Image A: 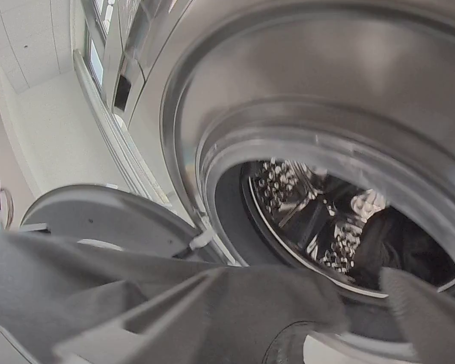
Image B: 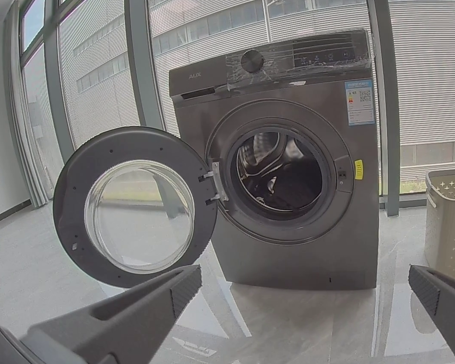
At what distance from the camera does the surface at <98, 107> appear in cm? 189.9
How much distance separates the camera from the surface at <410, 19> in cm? 62.4
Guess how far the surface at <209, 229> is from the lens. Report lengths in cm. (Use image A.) 35.6
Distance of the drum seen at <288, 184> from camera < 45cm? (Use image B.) nope
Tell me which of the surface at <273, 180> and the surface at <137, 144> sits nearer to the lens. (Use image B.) surface at <137, 144>
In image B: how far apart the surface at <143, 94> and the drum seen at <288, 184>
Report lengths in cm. 120.0
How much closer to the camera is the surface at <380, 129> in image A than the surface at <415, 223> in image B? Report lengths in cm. 75.0
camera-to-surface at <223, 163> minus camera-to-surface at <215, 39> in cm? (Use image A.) 8.0
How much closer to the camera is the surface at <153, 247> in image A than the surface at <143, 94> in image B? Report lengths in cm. 109.6
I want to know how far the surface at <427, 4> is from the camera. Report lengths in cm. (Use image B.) 54.9
